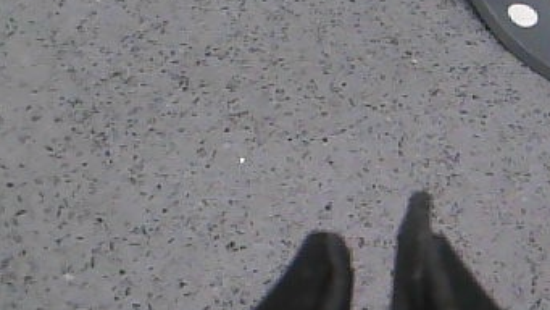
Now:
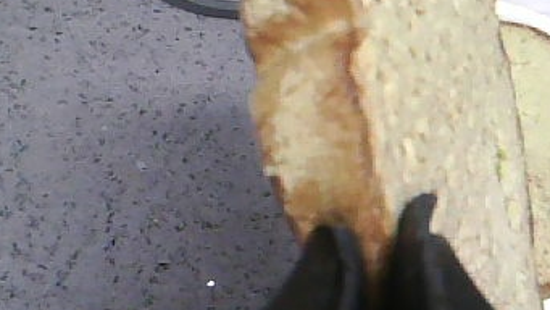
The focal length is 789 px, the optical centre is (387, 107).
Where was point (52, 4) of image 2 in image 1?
[478, 92]
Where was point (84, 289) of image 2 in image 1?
out of view
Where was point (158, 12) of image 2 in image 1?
out of view
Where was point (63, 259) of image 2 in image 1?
out of view
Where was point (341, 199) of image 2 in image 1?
out of view
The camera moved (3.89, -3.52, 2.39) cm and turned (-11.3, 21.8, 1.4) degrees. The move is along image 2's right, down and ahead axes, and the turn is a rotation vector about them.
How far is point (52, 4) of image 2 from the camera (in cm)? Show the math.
Match in image 1: (478, 92)
Lens distortion: small
With the camera's turn undone = (478, 92) rotated by (11.3, -21.8, -1.4) degrees = (167, -70)
Parallax in x = 167 - 52 = 115 px
Pixels from centre = 167 - 387 = -220 px
Depth = (focal length × move right - pixels from centre × move ahead) / parallax = (789 × 3.89 - (-220) × 2.39) / 115 = (3069.21 - (-525.8)) / 115 = 3595.01 / 115 = 31.3 cm
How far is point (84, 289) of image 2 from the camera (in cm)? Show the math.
Match in image 1: out of view, so can't triangulate
Depth by eye ≈ 27.4 cm
